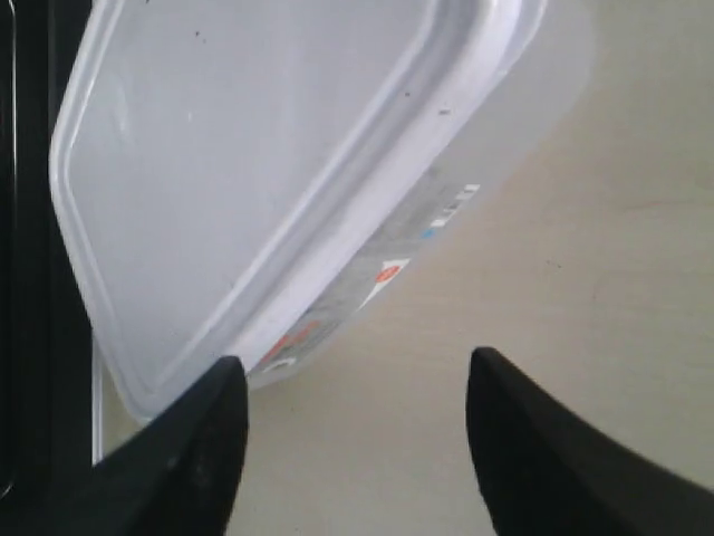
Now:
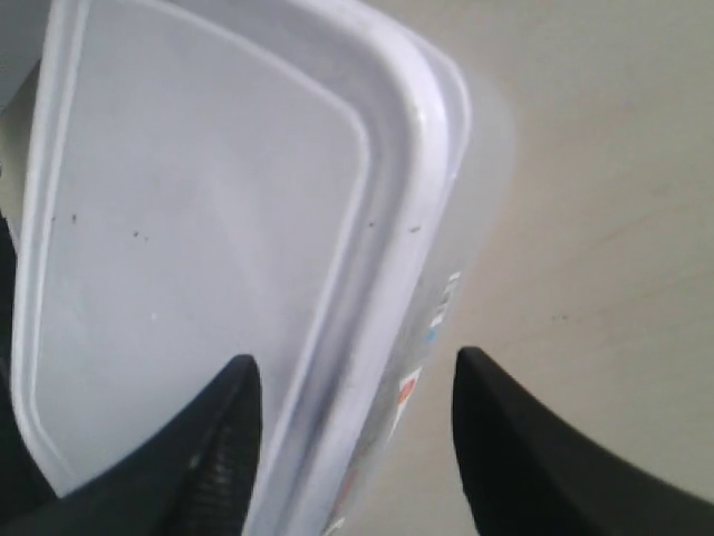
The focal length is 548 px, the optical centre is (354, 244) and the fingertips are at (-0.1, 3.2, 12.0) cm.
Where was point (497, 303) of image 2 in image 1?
[500, 230]
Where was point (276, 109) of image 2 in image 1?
out of view
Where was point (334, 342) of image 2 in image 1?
[333, 194]
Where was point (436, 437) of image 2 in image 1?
[398, 326]
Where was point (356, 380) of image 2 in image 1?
[339, 232]
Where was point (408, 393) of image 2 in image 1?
[389, 277]
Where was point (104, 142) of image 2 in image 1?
out of view
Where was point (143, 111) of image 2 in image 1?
out of view
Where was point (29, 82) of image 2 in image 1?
out of view
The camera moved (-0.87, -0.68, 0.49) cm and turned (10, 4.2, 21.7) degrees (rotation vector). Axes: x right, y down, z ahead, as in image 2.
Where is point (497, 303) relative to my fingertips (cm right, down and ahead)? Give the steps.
Match in image 1: (500, 230)
Lens distortion: small
Corrected for the turn = (500, 230) rotated by (-10, -4.2, -21.7) degrees = (461, 278)
Parallax in x = 461 − 497 = -36 px
Pixels from centre = 461 − 354 = 107 px
Depth = (focal length × move right − pixels from centre × move ahead) / parallax = (548 × (-0.87) − 107 × 0.49) / (-36) = (-476.76 − 52.43) / (-36) = -529.19 / (-36) = 14.7 cm
Right of the camera = (x − centre x) × depth / focal length = (497 − 354) × 14.7 / 548 = 3.8 cm
Down from the camera = (y − centre y) × depth / focal length = (303 − 244) × 14.7 / 548 = 1.6 cm
Offset = (right, down, depth) − fingertips = (3.8, 1.6, 14.7) − (-0.1, 3.2, 12.0) = (3.9, -1.6, 2.7) cm
Between the fingers? no
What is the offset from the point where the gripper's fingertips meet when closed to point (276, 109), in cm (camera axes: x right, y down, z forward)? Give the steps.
Match in image 1: out of view, so can't triangulate
Depth by eye ≈ 11.5 cm
Right of the camera = (x − centre x) × depth / focal length = (276 − 354) × 11.5 / 548 = -1.6 cm
Down from the camera = (y − centre y) × depth / focal length = (109 − 244) × 11.5 / 548 = -2.8 cm
Offset = (right, down, depth) − fingertips = (-1.6, -2.8, 11.5) − (-0.1, 3.2, 12.0) = (-1.5, -6.0, -0.5) cm
Between the fingers? no
